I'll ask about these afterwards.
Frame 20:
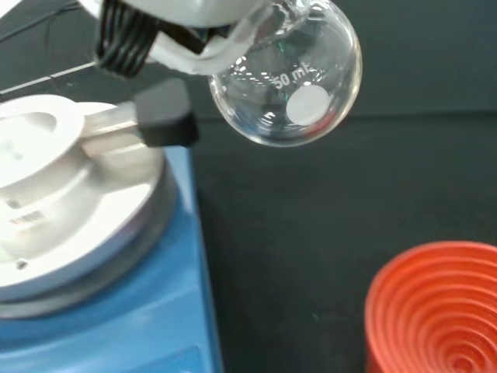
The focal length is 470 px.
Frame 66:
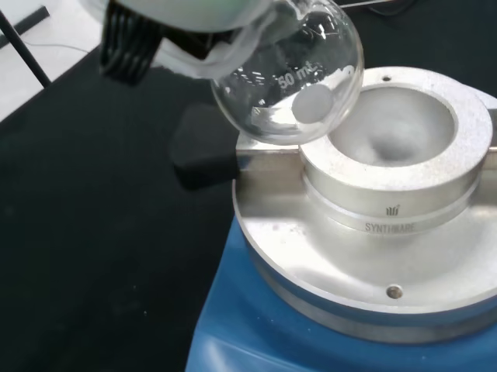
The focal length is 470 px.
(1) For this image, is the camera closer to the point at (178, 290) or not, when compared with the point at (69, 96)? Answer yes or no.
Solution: Yes
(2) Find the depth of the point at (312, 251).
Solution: 0.194m
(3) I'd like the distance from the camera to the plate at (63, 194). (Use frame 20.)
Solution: 0.240m
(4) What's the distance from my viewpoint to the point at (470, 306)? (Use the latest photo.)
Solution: 0.172m
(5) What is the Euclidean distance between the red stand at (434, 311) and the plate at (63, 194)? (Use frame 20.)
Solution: 0.197m
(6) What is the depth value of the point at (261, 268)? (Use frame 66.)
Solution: 0.211m
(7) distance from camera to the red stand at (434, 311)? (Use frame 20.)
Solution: 0.243m
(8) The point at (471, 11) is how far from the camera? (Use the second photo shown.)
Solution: 0.453m
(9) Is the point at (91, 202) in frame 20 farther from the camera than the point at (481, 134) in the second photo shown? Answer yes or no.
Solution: Yes
